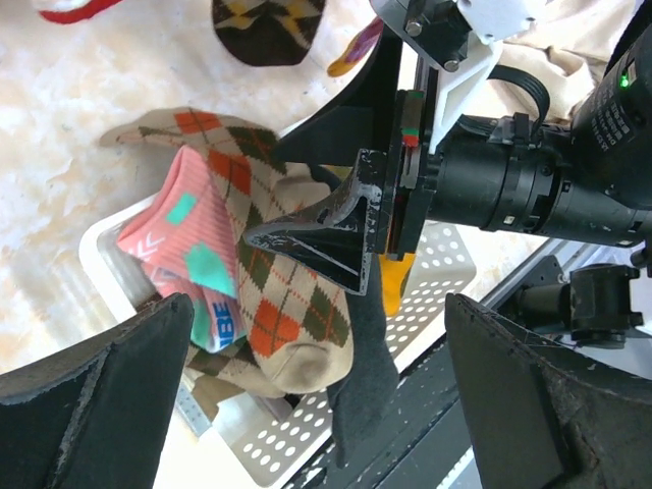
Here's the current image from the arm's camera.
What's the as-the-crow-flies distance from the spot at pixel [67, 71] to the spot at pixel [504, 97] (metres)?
About 0.552 metres.
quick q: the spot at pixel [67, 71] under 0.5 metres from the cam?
Yep
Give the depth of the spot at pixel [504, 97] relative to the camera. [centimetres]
About 63.5 centimetres.
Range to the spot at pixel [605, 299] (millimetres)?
About 459 millimetres from the camera.
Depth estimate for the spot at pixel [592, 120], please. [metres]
Around 0.170 metres.
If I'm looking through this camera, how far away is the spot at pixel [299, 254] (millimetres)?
258 millimetres.
